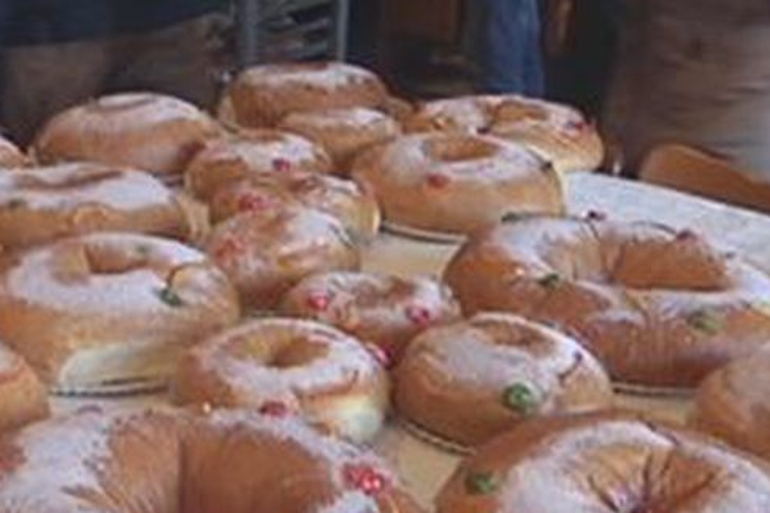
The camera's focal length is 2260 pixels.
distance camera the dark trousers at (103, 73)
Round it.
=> Roughly 3.0 m
